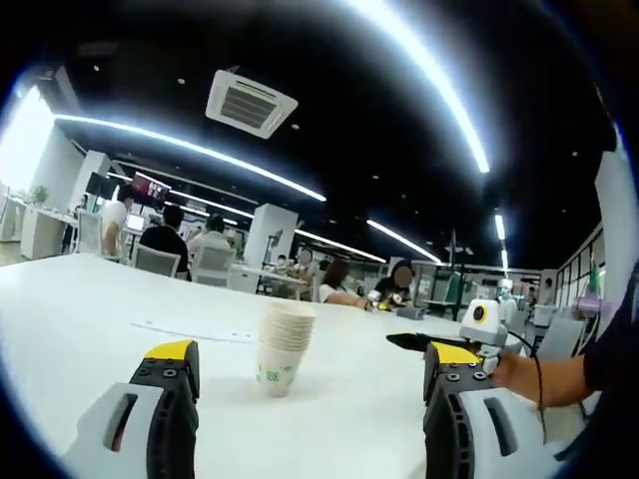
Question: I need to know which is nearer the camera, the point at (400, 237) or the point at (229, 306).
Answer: point at (229, 306)

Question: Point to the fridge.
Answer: not found

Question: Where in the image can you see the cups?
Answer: (281, 346)

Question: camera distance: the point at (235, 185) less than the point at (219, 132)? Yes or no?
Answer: no

